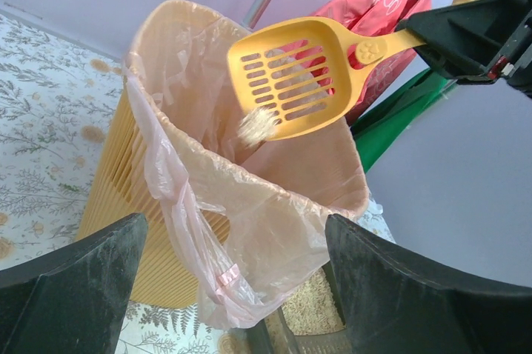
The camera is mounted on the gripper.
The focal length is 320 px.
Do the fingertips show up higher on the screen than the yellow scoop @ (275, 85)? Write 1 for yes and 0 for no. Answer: 0
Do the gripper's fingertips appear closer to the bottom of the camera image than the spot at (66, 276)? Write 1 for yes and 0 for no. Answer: 0
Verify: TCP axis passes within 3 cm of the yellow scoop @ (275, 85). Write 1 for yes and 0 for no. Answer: 0
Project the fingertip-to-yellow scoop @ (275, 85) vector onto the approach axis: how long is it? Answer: About 19.9 cm
